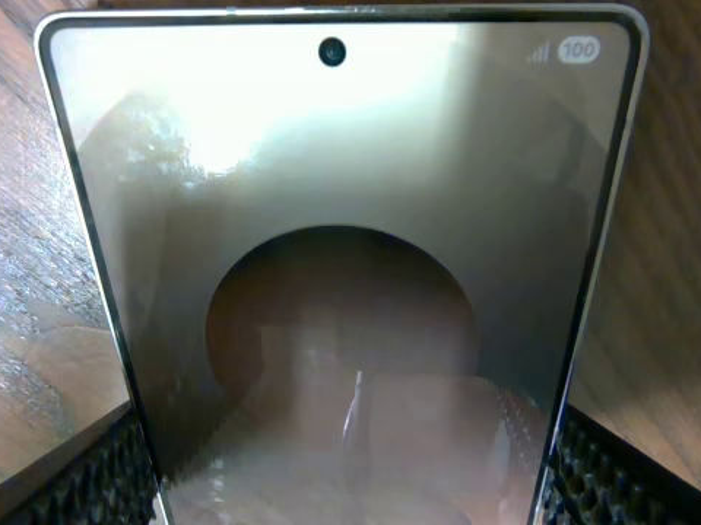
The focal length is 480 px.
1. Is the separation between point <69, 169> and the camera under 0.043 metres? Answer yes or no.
No
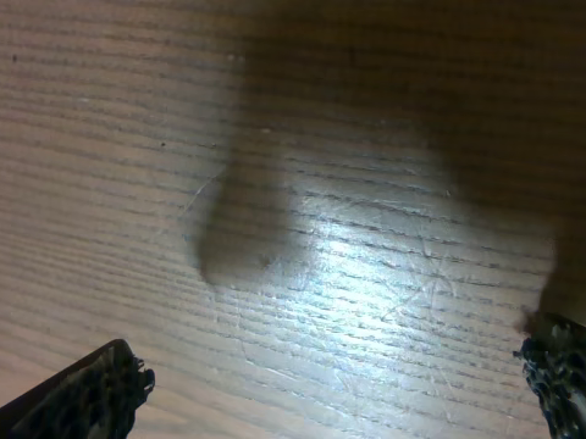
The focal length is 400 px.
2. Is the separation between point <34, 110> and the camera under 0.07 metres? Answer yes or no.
No
